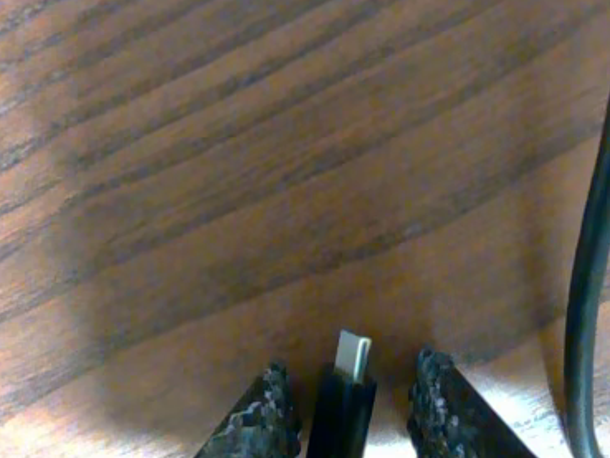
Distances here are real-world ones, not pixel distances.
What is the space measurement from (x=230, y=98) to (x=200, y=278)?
3.2cm

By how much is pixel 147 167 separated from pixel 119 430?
0.049 meters

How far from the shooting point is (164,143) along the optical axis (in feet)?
0.307

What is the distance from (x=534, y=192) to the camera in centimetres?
9.0

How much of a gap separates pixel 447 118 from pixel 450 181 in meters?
0.011

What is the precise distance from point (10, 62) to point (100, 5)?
0.018m

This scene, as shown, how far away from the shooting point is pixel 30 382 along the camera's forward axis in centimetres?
10.2

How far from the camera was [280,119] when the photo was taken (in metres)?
0.091

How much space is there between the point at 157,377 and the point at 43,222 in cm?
3.4

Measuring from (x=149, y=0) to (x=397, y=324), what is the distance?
0.070 metres

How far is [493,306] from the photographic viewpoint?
3.69 inches

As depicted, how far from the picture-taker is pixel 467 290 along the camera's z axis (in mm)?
94

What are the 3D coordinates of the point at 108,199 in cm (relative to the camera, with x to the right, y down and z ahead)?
(-3.4, -0.5, 9.6)

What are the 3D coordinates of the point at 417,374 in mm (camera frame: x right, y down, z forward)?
(20, 26, 95)

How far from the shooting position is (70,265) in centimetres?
9.8

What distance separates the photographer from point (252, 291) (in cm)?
9.6

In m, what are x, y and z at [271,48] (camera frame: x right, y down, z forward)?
(-0.005, -0.030, 0.090)

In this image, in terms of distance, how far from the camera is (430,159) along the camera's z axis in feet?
0.297
